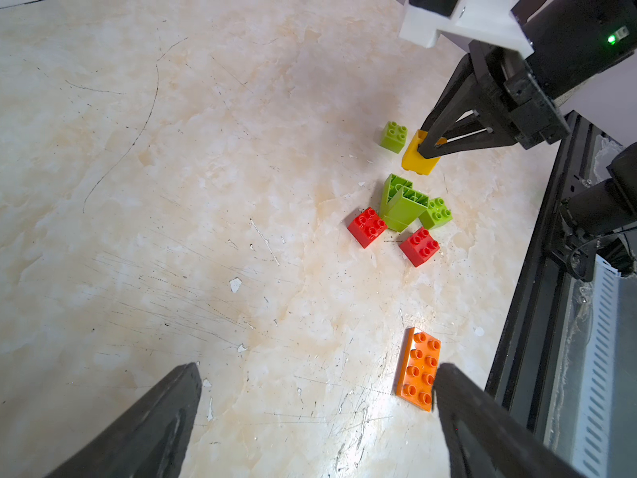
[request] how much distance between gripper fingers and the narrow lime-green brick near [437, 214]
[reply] Roughly 29.6 cm
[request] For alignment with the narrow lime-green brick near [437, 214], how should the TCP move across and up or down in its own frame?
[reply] Right: 15.9 cm, down: 4.9 cm
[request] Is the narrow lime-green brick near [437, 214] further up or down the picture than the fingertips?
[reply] Up
